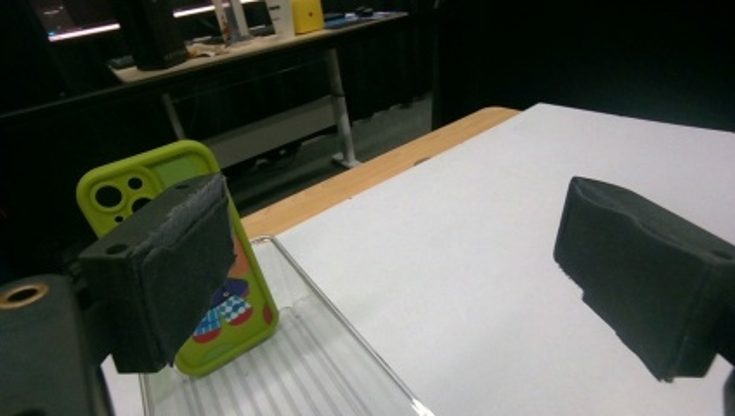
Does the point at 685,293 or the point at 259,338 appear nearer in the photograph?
the point at 685,293

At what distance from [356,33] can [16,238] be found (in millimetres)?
1446

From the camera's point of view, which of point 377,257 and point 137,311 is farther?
point 377,257

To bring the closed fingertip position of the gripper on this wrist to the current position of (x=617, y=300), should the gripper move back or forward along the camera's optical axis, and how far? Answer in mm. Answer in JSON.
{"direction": "back", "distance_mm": 33}

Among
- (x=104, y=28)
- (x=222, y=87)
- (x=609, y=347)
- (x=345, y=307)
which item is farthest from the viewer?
(x=222, y=87)

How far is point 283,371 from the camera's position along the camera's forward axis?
0.258 m

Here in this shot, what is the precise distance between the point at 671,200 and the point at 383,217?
0.285 m

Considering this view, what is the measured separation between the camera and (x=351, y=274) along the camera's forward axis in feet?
1.104

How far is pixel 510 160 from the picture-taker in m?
0.479

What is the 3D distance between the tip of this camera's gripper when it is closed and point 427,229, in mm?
272

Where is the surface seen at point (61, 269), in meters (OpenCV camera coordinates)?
(-1.274, 0.255, 1.554)

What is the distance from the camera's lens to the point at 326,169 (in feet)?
6.683

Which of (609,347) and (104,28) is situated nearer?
(609,347)

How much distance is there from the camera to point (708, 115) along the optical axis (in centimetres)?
74.0

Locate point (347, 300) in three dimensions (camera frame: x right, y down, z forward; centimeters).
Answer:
(-1.6, 7.6, 31.1)

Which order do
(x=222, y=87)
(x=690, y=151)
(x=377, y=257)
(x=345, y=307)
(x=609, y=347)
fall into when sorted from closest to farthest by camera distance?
(x=609, y=347) → (x=345, y=307) → (x=377, y=257) → (x=690, y=151) → (x=222, y=87)

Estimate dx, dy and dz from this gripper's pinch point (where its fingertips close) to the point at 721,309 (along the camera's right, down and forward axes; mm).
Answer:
(49, 15, -49)

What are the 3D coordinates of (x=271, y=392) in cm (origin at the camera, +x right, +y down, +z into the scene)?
(-6.3, 12.1, 24.6)

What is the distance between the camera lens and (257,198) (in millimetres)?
1863

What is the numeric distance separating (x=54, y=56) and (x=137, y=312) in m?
1.510

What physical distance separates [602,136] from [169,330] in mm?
572

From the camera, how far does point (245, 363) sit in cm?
26.9

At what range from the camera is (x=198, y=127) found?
1623mm

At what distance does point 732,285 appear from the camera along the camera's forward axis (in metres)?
0.060

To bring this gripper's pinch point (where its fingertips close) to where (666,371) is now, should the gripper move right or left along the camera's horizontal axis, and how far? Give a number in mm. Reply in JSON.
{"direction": "right", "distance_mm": 45}

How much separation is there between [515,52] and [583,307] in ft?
3.864

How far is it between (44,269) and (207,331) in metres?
1.620
